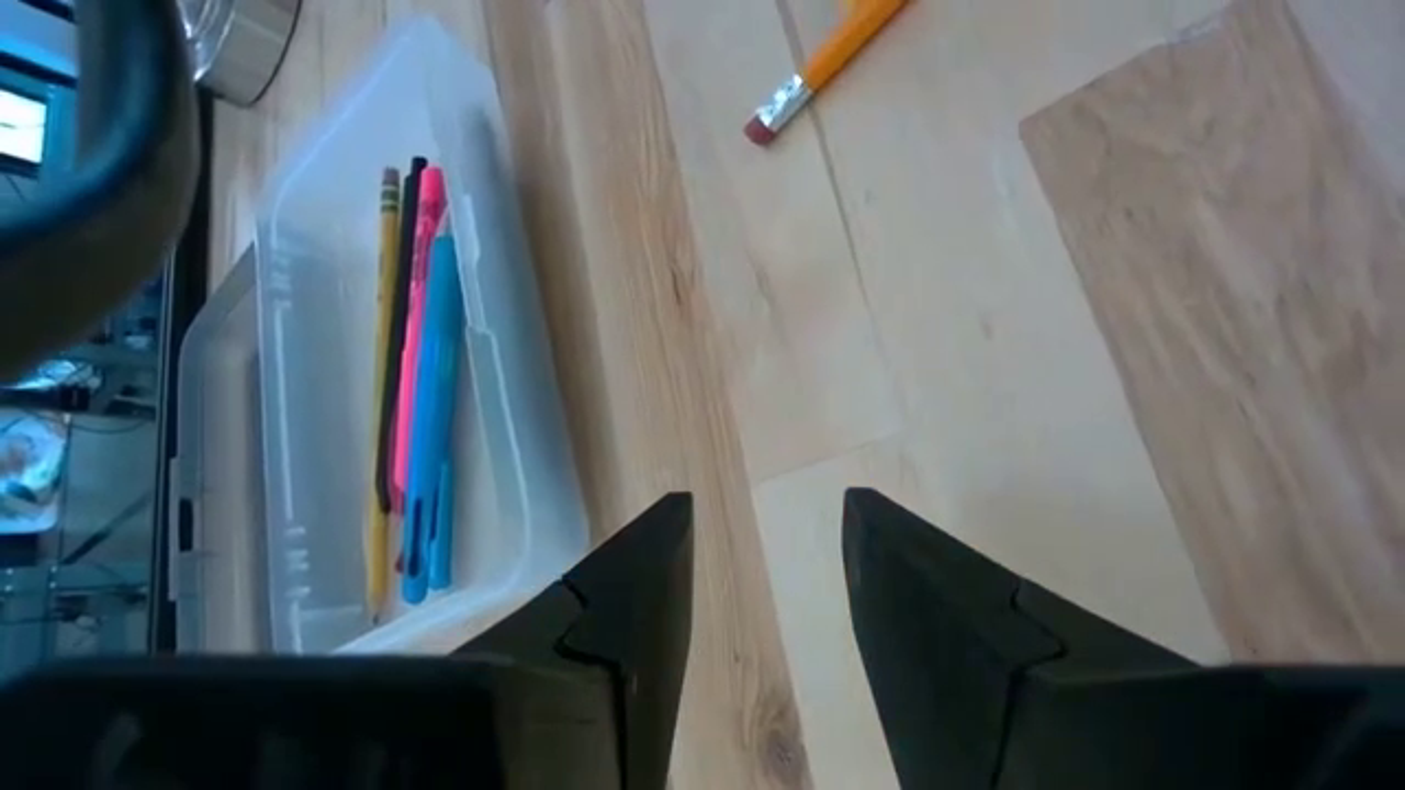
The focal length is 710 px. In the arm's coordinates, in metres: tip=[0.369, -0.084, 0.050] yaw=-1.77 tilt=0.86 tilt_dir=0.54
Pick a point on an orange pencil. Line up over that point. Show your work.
Orange pencil: at (824, 62)
Going straight down, the gripper lands at: (918, 543)
Offset right in the picture ~ -0.011 m
Offset up in the picture ~ 0.120 m
Picture right, in the arm's axes = (cos(yaw), sin(yaw)) = (cos(-1.77), sin(-1.77)) = (-0.198, -0.980)
Picture up, in the arm's axes = (-sin(yaw), cos(yaw)) = (0.980, -0.198)
Move = offset right * picture right + offset up * picture up = -0.011 * (-0.198, -0.980) + 0.120 * (0.980, -0.198) = (0.120, -0.013) m
Goal = tip + move = (0.369, -0.084) + (0.120, -0.013) = (0.489, -0.097) m
Length of the move = sqrt(0.120**2 + (-0.013)**2) = 0.121 m
Already lined up (within 0.02 m)? 0.121 >= 0.02, so no
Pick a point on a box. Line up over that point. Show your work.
Box: at (350, 376)
Going straight down, the gripper lands at: (918, 543)
Offset right in the picture ~ -0.247 m
Offset up in the picture ~ 0.080 m
Picture right, in the arm's axes = (cos(yaw), sin(yaw)) = (cos(-1.77), sin(-1.77)) = (-0.198, -0.980)
Picture up, in the arm's axes = (-sin(yaw), cos(yaw)) = (0.980, -0.198)
Move = offset right * picture right + offset up * picture up = -0.247 * (-0.198, -0.980) + 0.080 * (0.980, -0.198) = (0.127, 0.226) m
Goal = tip + move = (0.369, -0.084) + (0.127, 0.226) = (0.496, 0.142) m
Length of the move = sqrt(0.127**2 + 0.226**2) = 0.259 m
Already lined up (within 0.02 m)? 0.259 >= 0.02, so no
